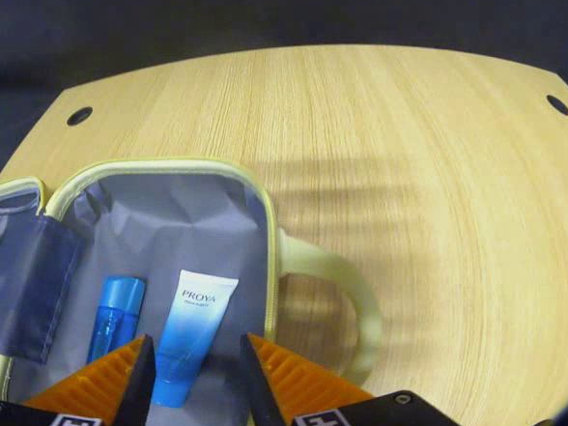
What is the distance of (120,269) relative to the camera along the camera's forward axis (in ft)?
0.807

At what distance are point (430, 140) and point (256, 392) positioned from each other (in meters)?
0.324

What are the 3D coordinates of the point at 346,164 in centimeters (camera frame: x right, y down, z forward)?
(6.5, -5.4, 30.9)

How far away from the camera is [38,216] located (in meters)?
0.205

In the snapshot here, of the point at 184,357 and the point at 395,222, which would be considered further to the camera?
the point at 395,222

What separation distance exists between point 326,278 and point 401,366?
10.6cm

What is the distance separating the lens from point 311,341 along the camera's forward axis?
0.719 feet

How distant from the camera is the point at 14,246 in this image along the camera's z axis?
19.9 cm

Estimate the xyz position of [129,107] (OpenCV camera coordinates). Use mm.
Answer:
(-226, -186, 406)

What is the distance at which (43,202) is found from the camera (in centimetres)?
22.2

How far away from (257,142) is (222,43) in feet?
0.769

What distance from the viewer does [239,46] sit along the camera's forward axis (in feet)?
1.391

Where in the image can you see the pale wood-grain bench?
(437, 180)

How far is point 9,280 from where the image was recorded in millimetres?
172

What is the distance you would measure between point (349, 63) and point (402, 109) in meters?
0.129

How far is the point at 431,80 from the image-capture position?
0.375 metres

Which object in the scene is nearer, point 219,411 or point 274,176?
point 219,411

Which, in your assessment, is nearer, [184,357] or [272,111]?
[184,357]
